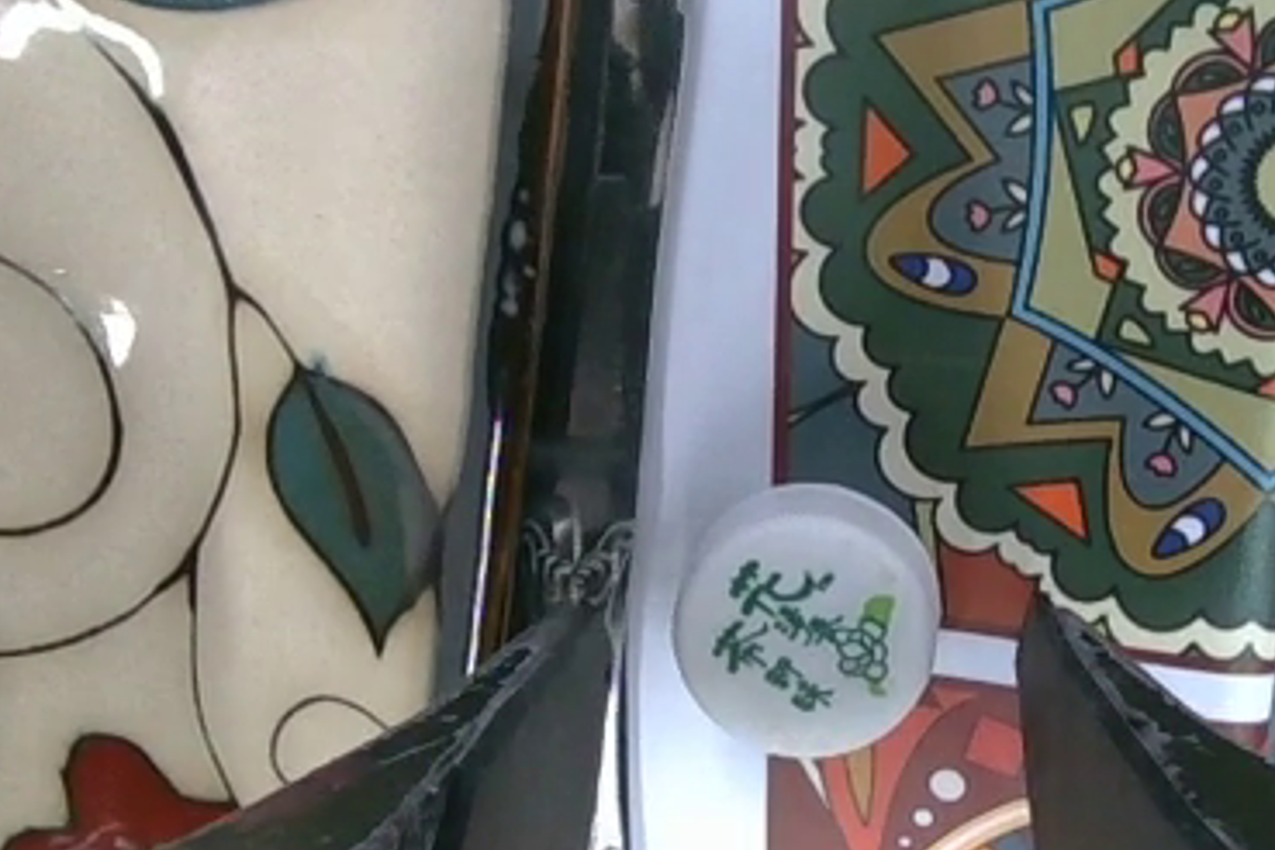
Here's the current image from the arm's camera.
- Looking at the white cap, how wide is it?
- 29mm
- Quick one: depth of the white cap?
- 149mm
